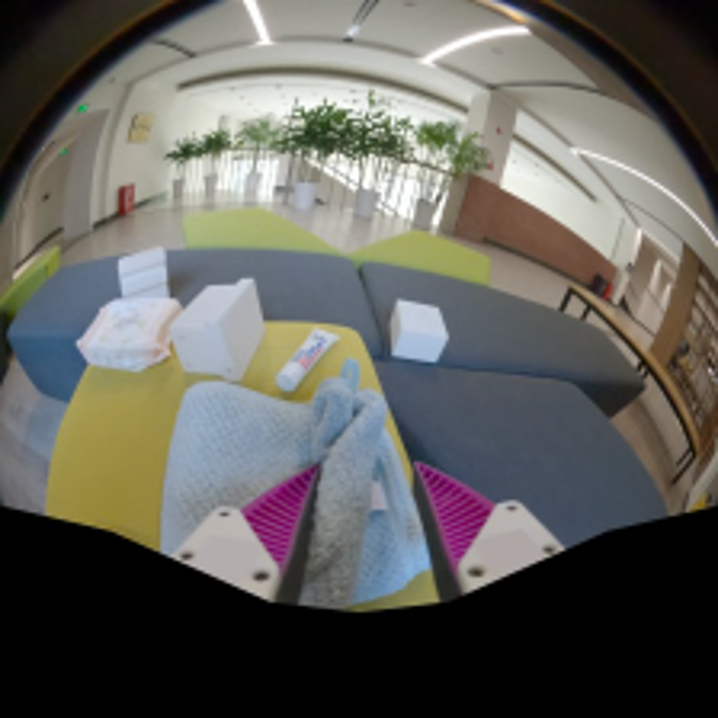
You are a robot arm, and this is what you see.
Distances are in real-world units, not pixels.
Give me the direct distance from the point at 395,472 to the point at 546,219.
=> About 593.0 cm.
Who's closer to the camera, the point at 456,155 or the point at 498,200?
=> The point at 456,155.
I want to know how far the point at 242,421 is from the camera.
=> About 19.7 cm.
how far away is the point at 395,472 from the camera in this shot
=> About 21.0 cm.
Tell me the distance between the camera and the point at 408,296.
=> About 66.4 cm.
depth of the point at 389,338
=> About 50.5 cm.
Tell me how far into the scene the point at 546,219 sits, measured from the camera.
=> About 400.7 cm.
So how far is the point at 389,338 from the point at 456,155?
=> About 417.5 cm.
